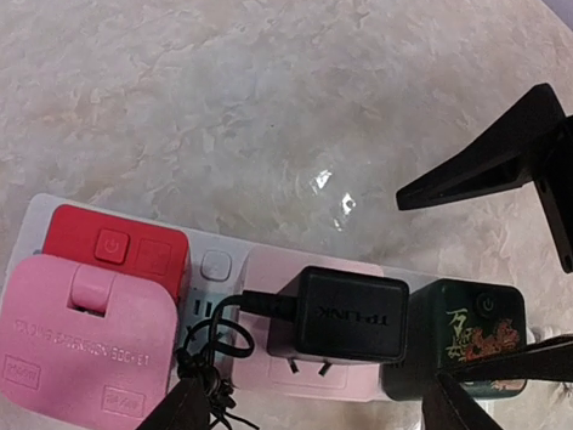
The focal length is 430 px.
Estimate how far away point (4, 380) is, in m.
0.109
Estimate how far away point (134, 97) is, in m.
0.282
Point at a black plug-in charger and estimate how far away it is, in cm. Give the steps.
Position in the image: (350, 313)
Opposite edges: (334, 362), (343, 271)
Span in pixels = √((343 - 334)² + (362 - 271)²) = 91 px
True span ≈ 2.7 cm
Distance = focal length × true span / span in pixels = 430 × 2.7 / 91 = 12.8 cm
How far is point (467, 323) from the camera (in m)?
0.180
